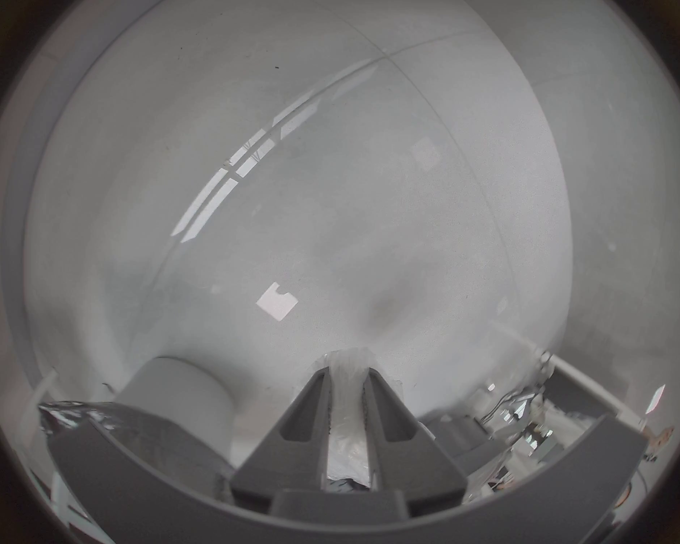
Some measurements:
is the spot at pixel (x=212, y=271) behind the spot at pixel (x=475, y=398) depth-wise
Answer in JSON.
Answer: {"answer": false}
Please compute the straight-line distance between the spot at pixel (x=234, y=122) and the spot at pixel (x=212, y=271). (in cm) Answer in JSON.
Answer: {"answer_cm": 17.4}
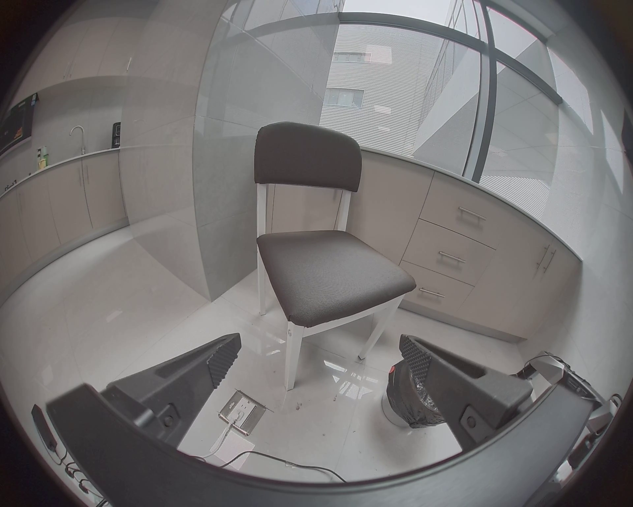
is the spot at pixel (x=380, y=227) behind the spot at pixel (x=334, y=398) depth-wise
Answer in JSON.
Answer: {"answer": true}
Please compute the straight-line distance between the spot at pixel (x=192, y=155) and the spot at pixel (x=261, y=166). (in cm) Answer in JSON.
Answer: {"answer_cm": 26.1}
